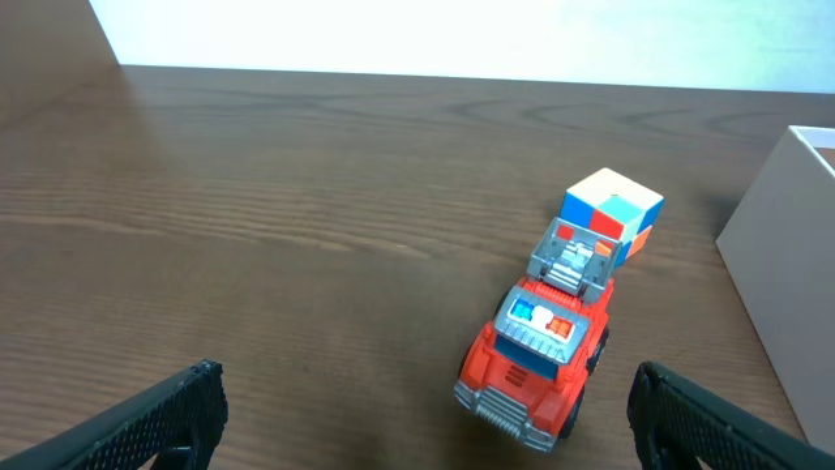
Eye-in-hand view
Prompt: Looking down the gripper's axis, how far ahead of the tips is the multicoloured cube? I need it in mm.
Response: 203

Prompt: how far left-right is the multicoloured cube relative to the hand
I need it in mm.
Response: right 132

